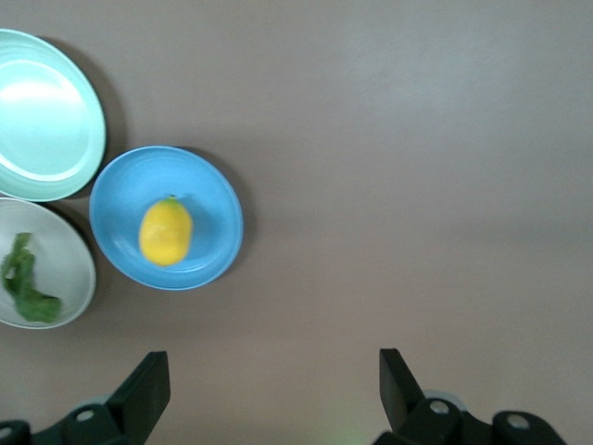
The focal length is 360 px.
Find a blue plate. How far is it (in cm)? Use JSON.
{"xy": [210, 199], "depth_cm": 47.0}
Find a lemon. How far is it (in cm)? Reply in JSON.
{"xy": [167, 232], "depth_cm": 43.1}
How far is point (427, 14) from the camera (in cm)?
40.9
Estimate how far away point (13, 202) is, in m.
0.469
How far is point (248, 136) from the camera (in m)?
0.455
